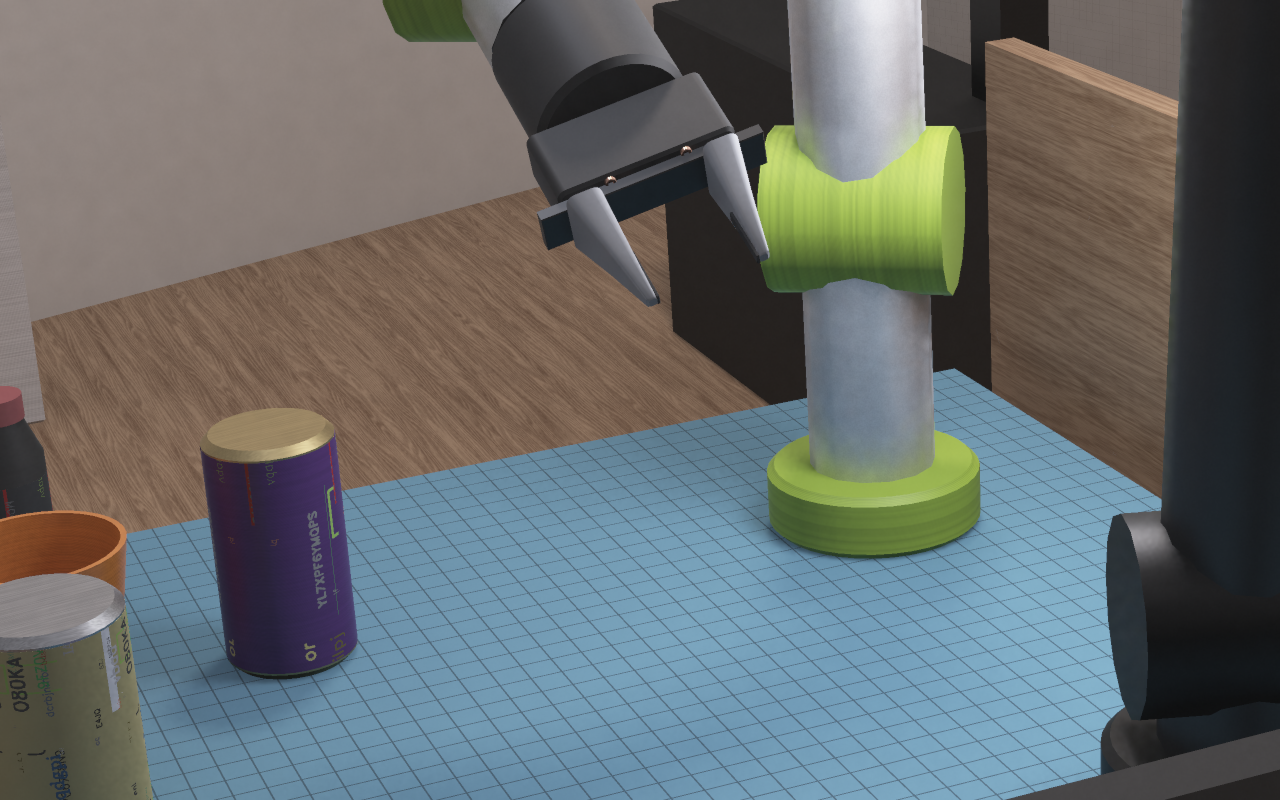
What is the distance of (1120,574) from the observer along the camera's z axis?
115.3 cm

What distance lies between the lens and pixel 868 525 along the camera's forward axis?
4.728ft

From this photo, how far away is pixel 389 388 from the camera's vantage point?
368.4cm

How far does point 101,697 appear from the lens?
118.1cm

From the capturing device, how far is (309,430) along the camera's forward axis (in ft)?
4.392

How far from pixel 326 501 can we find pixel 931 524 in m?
0.326

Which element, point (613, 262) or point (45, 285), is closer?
point (613, 262)

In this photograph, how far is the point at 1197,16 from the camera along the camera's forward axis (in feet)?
3.295

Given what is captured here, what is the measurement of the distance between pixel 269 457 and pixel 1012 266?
562 mm

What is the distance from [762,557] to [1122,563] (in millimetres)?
344

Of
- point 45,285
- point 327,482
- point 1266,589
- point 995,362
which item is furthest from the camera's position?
point 45,285

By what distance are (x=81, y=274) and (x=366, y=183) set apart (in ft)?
1.655

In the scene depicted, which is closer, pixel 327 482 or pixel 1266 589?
pixel 1266 589

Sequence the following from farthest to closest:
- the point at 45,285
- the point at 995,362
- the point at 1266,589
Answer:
the point at 45,285 > the point at 995,362 > the point at 1266,589

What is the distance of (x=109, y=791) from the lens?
1.194 m

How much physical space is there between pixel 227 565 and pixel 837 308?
34.2cm

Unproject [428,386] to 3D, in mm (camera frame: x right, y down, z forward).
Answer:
(-284, -18, 3681)

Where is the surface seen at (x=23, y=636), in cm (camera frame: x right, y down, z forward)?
(-26.1, 10.0, 116.2)

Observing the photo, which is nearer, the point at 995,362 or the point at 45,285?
the point at 995,362

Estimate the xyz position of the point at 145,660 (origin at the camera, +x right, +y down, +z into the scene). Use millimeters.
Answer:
(-251, 132, 1391)

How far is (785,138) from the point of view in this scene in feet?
4.674

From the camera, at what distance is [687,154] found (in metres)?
1.132

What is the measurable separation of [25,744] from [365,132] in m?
3.211
